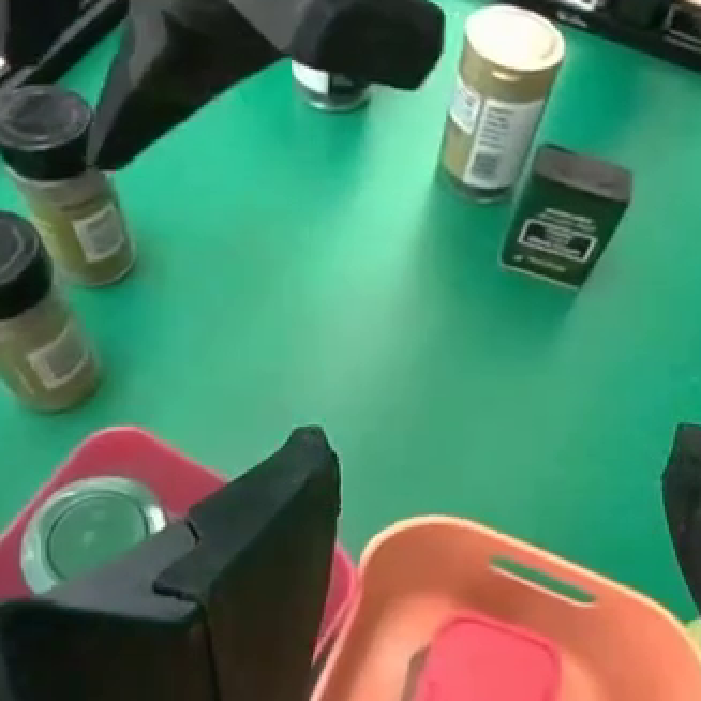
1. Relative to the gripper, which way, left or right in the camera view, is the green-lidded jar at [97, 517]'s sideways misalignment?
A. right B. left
B. left
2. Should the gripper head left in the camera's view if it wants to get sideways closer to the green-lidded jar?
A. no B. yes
B. yes
